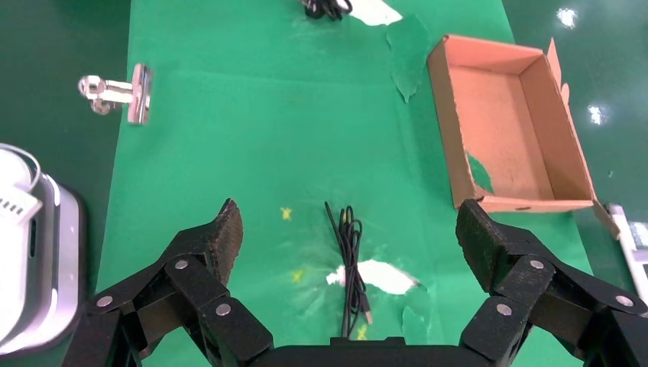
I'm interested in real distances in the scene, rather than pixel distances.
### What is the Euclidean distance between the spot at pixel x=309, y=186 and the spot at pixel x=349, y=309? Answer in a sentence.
As the crow flies, the spot at pixel x=309, y=186 to the spot at pixel x=349, y=309 is 0.142 metres.

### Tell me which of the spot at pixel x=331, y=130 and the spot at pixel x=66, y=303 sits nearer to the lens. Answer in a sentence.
The spot at pixel x=331, y=130 and the spot at pixel x=66, y=303 differ in depth, and the closer of them is the spot at pixel x=66, y=303.

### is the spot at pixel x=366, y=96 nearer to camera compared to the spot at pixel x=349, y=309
Nope

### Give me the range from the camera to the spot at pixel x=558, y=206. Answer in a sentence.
The depth at the spot at pixel x=558, y=206 is 0.416 metres.

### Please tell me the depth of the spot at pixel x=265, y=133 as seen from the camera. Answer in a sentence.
Judging by eye, the spot at pixel x=265, y=133 is 0.397 metres from the camera.

